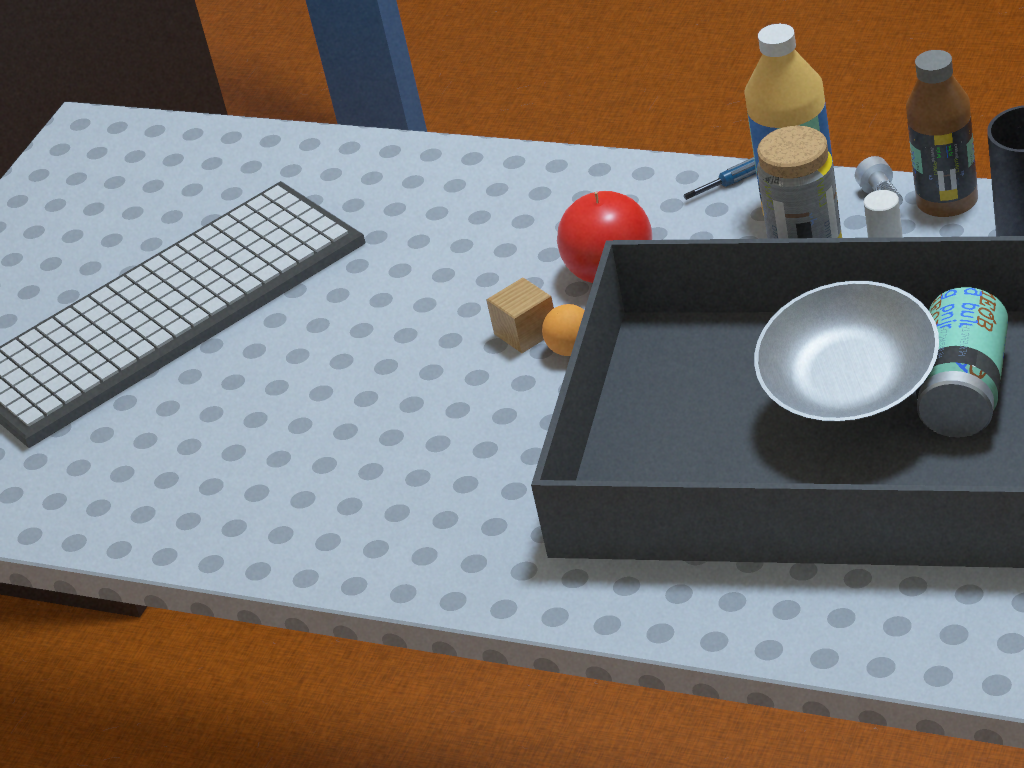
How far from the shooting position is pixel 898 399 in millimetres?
2165

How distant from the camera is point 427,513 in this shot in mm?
2242

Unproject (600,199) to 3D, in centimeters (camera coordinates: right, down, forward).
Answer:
(7.4, -15.5, 239.7)

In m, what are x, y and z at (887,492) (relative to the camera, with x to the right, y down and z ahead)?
(0.271, 0.078, 2.060)

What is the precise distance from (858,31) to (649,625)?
2062mm

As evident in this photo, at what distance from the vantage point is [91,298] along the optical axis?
8.277 ft

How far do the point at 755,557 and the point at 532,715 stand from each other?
1003 mm

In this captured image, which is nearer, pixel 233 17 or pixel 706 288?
pixel 706 288

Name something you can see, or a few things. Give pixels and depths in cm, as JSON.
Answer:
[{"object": "bottle", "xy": [941, 138], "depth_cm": 236.7}, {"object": "jar", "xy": [798, 185], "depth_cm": 231.3}]

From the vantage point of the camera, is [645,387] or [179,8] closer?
[645,387]

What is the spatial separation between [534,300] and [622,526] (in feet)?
0.96

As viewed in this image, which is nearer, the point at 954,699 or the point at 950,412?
the point at 954,699

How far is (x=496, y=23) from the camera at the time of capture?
4.20 m

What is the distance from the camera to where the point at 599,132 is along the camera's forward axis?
12.900 feet

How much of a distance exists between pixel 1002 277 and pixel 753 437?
243 millimetres

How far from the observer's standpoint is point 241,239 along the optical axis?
100.27 inches

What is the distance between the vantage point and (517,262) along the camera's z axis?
247.6 cm

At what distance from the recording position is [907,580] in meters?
2.09
